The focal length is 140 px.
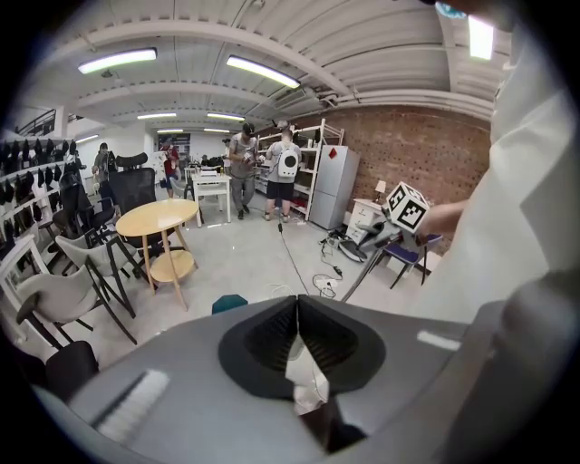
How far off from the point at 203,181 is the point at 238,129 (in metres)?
4.975

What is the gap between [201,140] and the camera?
15.102ft

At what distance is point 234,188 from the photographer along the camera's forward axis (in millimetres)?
2310

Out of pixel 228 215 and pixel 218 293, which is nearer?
pixel 218 293

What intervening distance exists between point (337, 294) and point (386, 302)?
551mm

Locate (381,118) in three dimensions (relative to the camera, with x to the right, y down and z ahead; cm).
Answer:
(150.9, -192.0, 167.1)

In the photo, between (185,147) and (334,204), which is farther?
(185,147)

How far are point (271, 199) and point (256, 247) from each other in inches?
40.81

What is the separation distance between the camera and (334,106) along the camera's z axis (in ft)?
6.824

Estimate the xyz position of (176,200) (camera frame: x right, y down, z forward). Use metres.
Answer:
(-0.953, -0.249, 0.911)

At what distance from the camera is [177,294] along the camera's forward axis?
2.941 feet

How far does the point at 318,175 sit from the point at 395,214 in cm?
234.4

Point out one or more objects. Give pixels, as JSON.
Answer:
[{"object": "small white crumpled scrap", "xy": [304, 372]}, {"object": "thin handle pole", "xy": [357, 282]}]

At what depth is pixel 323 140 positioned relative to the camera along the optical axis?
214.2 cm

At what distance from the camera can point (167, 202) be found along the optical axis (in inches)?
33.58

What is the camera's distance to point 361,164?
2.220m

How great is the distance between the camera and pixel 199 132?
4.396m

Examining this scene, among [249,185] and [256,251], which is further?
[249,185]
